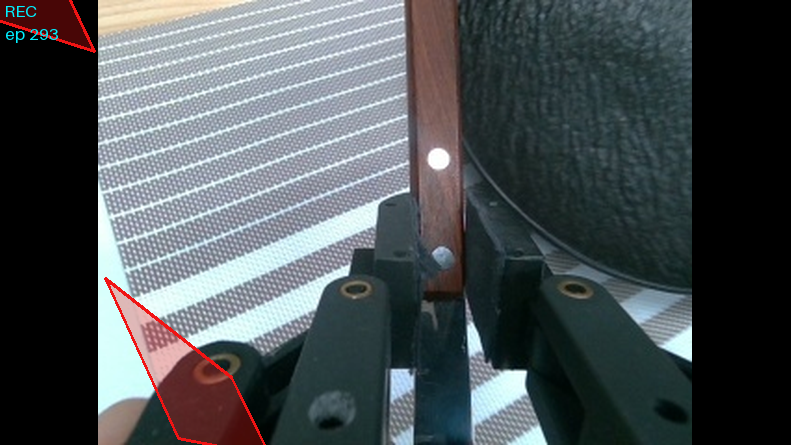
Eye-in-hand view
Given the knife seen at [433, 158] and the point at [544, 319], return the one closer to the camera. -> the point at [544, 319]
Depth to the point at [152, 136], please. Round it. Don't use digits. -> nineteen centimetres
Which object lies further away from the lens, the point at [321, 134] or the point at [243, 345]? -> the point at [321, 134]
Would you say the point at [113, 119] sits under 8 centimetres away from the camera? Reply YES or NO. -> NO
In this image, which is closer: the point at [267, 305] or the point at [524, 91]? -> the point at [267, 305]
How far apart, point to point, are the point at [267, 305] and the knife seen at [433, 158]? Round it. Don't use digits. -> ten centimetres
